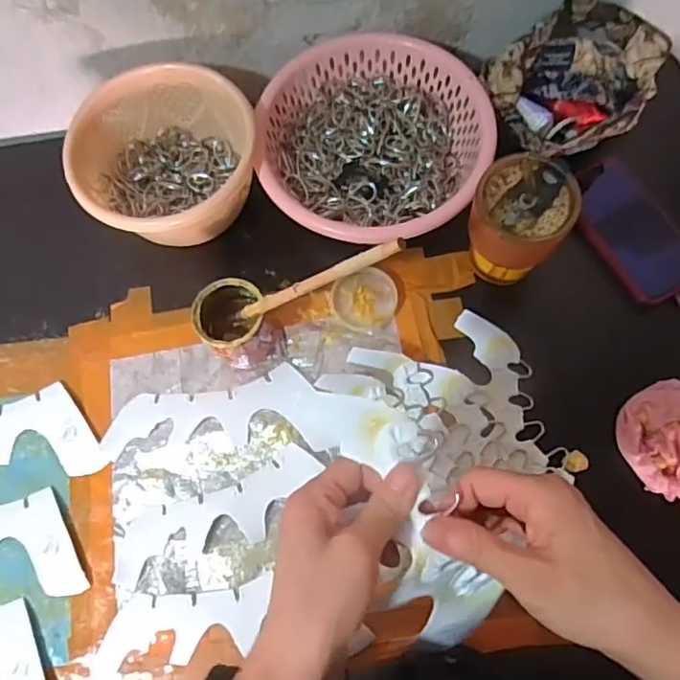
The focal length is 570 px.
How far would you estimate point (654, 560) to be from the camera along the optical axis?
0.543 m

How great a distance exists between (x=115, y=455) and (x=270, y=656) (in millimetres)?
310

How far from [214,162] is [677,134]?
0.497m

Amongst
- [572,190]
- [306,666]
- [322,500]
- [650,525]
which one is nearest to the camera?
[306,666]

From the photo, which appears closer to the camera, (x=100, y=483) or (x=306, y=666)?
(x=306, y=666)

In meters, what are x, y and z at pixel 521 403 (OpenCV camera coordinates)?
(0.171, 0.060, 0.535)

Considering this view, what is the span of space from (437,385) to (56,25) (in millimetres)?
484

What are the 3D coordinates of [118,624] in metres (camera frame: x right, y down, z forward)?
(-0.185, 0.238, 0.475)

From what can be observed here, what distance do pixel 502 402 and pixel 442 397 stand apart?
0.055 metres

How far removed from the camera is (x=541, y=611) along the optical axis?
0.276 meters

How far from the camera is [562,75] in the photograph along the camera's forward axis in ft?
1.772

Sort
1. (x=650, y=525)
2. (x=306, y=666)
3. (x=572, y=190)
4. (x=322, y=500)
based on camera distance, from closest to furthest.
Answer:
(x=306, y=666) → (x=322, y=500) → (x=572, y=190) → (x=650, y=525)

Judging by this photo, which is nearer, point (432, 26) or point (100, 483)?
point (100, 483)

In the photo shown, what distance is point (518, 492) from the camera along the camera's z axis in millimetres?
299

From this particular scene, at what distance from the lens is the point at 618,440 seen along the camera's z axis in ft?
1.675

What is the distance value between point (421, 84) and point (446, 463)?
378 millimetres

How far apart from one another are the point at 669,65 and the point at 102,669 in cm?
80.3

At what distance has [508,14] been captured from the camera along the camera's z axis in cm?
57.5

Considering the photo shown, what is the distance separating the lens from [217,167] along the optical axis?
0.602 m

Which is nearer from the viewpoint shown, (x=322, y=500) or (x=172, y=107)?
(x=322, y=500)

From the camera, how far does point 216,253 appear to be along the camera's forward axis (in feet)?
1.923

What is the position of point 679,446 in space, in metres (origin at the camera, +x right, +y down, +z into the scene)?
(0.286, 0.090, 0.479)

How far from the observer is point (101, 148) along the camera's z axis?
0.550 metres
